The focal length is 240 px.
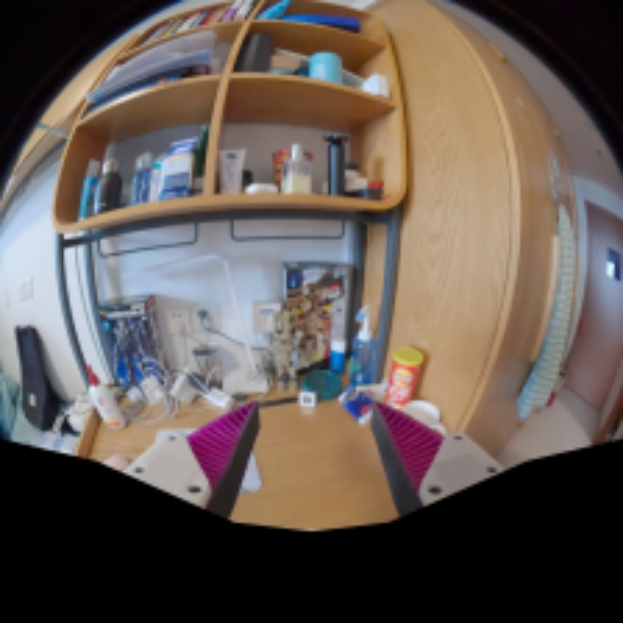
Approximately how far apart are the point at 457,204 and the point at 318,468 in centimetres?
63.7

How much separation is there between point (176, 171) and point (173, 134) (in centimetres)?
31.1

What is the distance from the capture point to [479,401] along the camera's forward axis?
383mm

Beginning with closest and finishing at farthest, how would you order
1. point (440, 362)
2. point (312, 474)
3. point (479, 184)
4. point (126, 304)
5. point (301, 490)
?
point (479, 184)
point (301, 490)
point (312, 474)
point (440, 362)
point (126, 304)

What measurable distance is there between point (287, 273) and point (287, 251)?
98mm

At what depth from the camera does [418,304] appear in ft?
1.84

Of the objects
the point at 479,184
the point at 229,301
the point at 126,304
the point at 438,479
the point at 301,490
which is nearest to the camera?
the point at 438,479

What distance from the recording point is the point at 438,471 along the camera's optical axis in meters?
0.07

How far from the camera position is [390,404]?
0.55 meters

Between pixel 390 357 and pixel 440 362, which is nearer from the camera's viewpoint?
pixel 440 362

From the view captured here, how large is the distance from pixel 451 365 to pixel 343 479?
1.134ft

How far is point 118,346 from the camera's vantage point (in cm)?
57.7

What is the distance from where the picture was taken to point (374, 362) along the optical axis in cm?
72.4

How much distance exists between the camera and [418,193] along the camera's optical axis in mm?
487

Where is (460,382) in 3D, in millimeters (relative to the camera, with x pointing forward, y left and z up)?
(439, -321, -155)

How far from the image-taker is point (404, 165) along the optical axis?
1.527 feet

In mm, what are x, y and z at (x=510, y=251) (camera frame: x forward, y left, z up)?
(296, -335, 100)

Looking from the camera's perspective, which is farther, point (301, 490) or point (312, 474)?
point (312, 474)

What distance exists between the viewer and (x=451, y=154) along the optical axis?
0.36 metres

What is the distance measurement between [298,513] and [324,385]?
42.1 cm

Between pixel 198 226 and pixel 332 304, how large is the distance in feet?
1.57

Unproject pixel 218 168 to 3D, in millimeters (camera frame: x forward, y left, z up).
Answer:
(413, 194, 295)

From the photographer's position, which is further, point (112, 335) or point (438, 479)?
point (112, 335)
